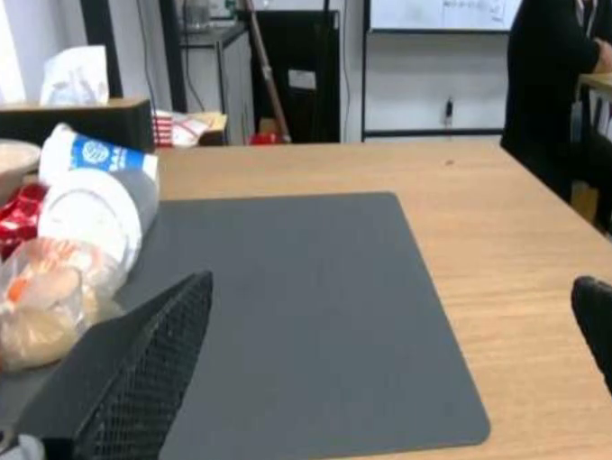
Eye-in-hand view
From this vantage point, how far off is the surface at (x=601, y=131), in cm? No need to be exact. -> 166 centimeters
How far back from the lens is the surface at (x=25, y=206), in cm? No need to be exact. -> 51 centimeters
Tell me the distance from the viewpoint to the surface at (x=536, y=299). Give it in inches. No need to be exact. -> 15 inches
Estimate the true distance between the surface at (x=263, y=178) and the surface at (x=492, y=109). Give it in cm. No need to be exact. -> 268 centimeters
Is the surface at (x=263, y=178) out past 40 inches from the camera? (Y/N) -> N
